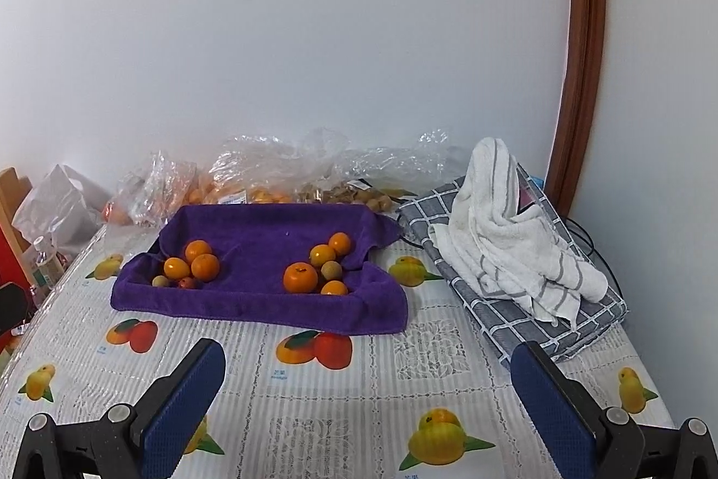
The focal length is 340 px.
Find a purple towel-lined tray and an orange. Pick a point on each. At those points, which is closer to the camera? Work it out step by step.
Purple towel-lined tray: at (253, 239), depth ~ 50.7 cm
Orange: at (299, 279), depth ~ 39.8 cm
Depths: 39.8 < 50.7
Answer: orange
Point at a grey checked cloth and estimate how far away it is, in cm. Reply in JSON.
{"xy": [505, 323], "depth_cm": 34.8}
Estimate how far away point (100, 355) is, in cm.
30.9
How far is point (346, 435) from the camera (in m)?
0.272
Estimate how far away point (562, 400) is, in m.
0.072
